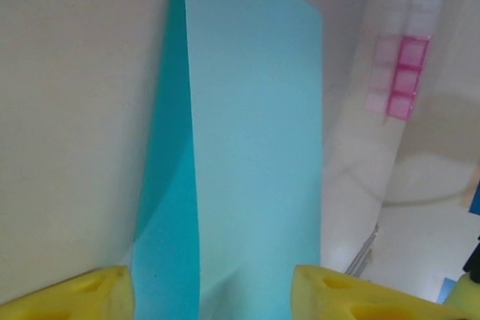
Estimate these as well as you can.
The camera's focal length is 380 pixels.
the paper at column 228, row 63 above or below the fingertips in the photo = above
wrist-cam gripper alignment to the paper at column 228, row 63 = 0.2 inches right; 1.8 inches up
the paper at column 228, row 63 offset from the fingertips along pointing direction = 1.4 inches
